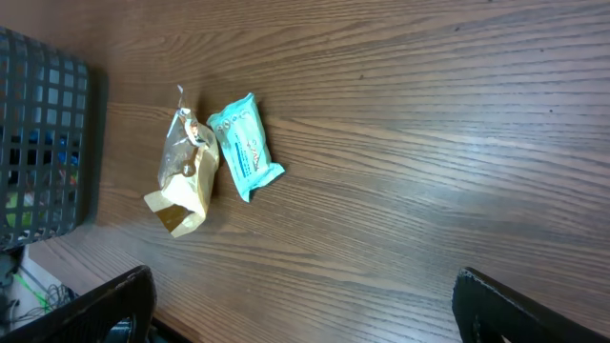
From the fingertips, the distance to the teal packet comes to 340 millimetres.
